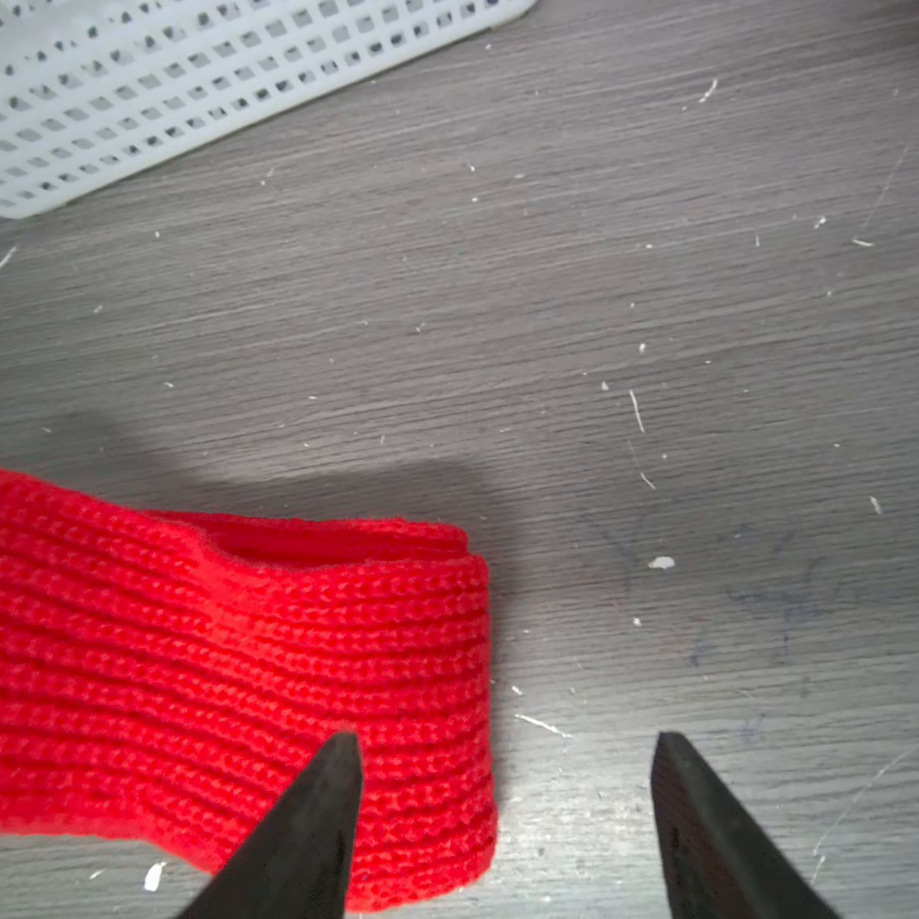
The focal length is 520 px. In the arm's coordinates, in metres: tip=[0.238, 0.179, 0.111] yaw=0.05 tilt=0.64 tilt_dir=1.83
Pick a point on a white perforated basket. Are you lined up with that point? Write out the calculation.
White perforated basket: pixel (46, 119)
Going straight down, the gripper lands at: (569, 652)
Offset right in the image ≈ -0.179 m
Offset up in the image ≈ 0.175 m
Image right, in the arm's axes = (cos(yaw), sin(yaw)) = (cos(0.05), sin(0.05)) = (0.999, 0.050)
Image up, in the arm's axes = (-sin(yaw), cos(yaw)) = (-0.050, 0.999)
Move = offset right · image right + offset up · image up = -0.179 · (0.999, 0.050) + 0.175 · (-0.050, 0.999) = (-0.188, 0.166) m
Goal = tip + move = (0.238, 0.179) + (-0.188, 0.166) = (0.050, 0.345) m
Distance to move = √((-0.188)² + 0.166²) = 0.251 m
Lined up (within 0.02 m)? 0.251 ≥ 0.02, so no
